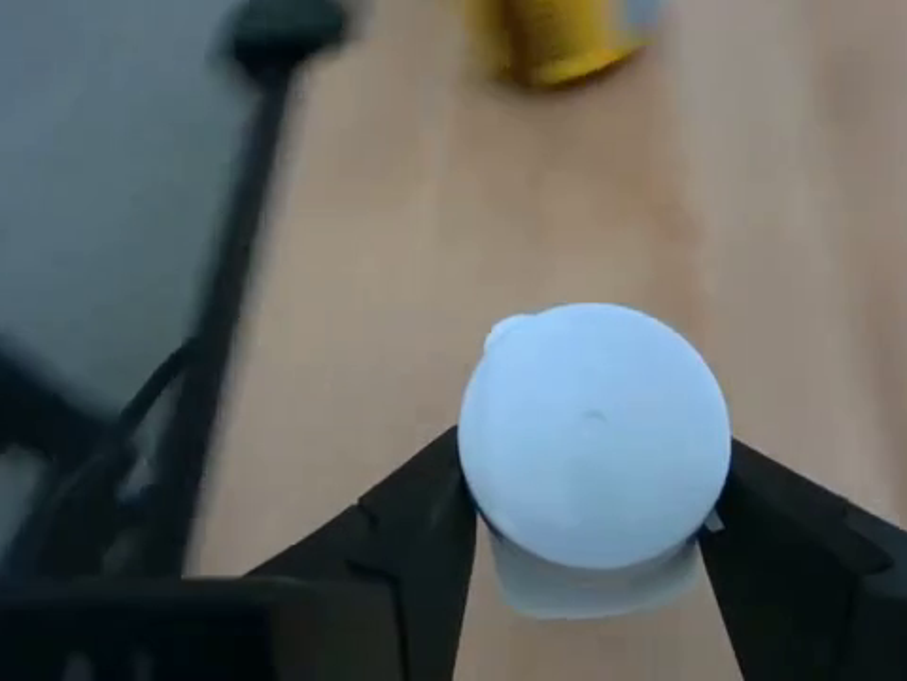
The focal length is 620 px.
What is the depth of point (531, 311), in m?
0.196
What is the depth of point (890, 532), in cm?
6.7
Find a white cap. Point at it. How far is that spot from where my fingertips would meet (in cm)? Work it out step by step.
Where the fingertips would meet: pixel (590, 449), depth ≈ 10.9 cm
White cap: pixel (594, 434), depth ≈ 8.8 cm
Ahead = object depth - fingertip depth = 8.8 - 10.9 = -2.1 cm
Right of the fingertips ≈ -0.1 cm
Down from the fingertips ≈ -0.6 cm
Straight-line distance = sqrt(ahead^2 + right^2 + down^2) = sqrt((-2.1)^2 + (-0.1)^2 + (-0.6)^2) = 2.2 cm
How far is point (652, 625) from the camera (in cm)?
15.6
